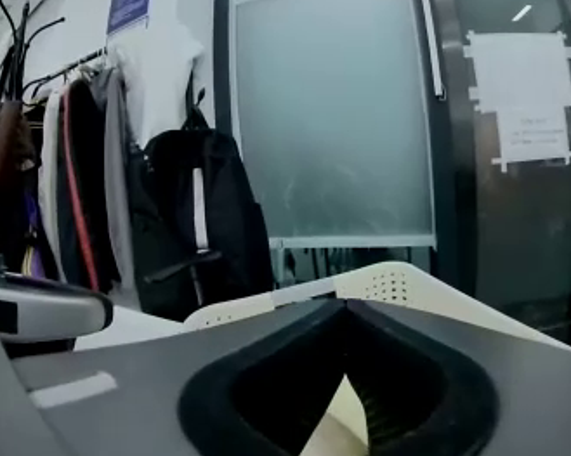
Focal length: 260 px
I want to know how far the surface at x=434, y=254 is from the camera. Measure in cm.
100 cm
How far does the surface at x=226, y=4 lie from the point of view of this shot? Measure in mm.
1007 mm
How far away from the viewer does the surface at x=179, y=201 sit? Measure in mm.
673 mm
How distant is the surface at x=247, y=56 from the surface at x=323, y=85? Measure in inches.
17 in
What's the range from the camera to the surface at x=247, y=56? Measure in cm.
109 cm
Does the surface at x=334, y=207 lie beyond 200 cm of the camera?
Nope
